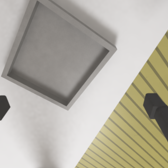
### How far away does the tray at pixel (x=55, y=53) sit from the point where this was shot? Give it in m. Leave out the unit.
0.16

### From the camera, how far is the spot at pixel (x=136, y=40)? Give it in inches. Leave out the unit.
6

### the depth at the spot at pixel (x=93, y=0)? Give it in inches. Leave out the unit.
5

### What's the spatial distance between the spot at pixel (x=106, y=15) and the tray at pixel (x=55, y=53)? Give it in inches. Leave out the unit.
3

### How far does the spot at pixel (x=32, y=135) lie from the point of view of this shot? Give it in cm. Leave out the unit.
24

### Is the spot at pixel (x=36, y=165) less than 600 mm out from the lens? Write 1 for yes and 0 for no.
1

